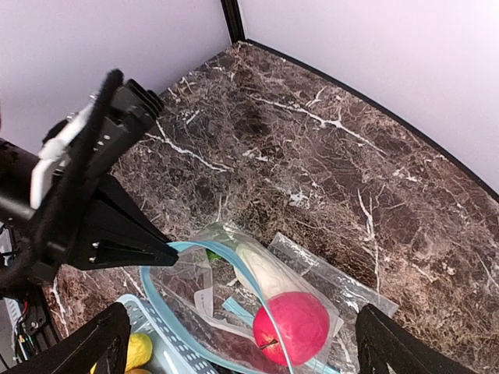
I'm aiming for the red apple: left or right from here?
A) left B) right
B
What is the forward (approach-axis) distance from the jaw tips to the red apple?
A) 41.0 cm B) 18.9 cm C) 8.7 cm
C
